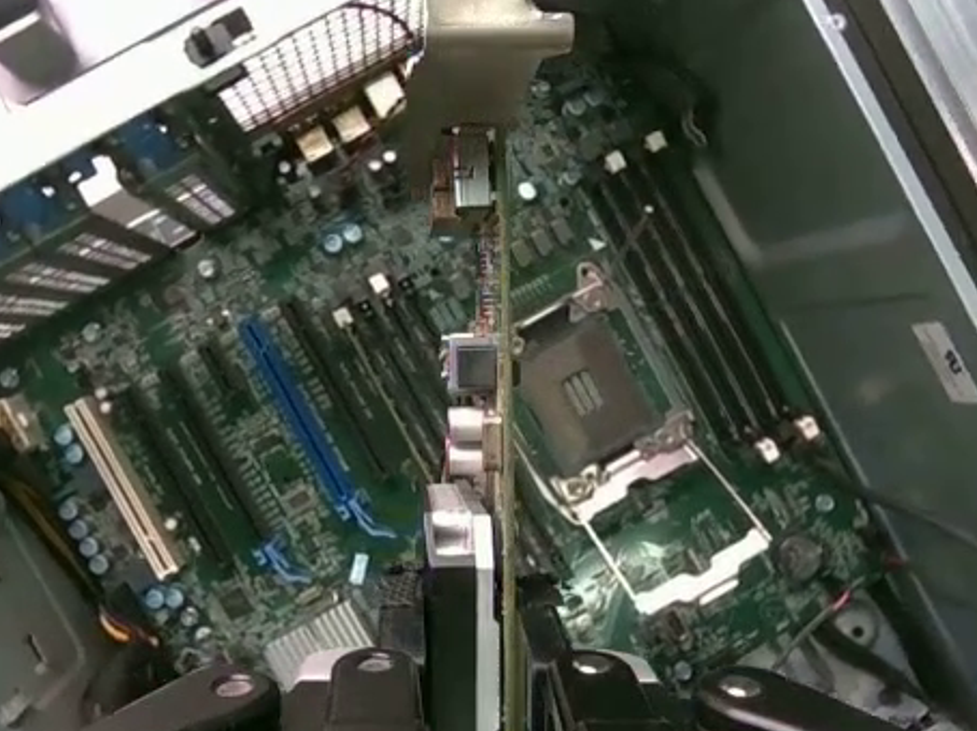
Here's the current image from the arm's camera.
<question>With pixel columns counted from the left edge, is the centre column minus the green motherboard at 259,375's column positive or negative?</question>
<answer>positive</answer>
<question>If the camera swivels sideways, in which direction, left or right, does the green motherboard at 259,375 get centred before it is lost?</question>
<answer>left</answer>
